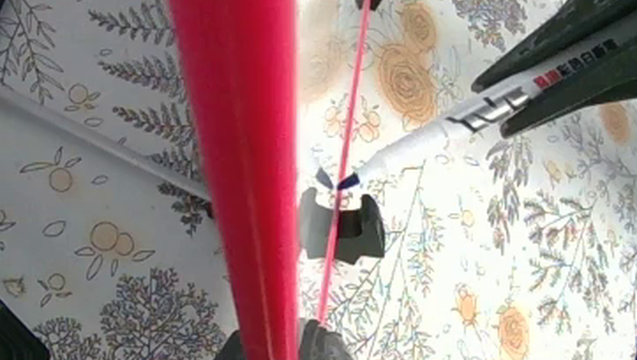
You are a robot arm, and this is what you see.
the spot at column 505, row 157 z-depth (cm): 44.0
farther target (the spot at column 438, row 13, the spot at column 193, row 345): spot at column 438, row 13
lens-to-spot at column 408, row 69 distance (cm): 40.4
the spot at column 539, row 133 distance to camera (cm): 47.3
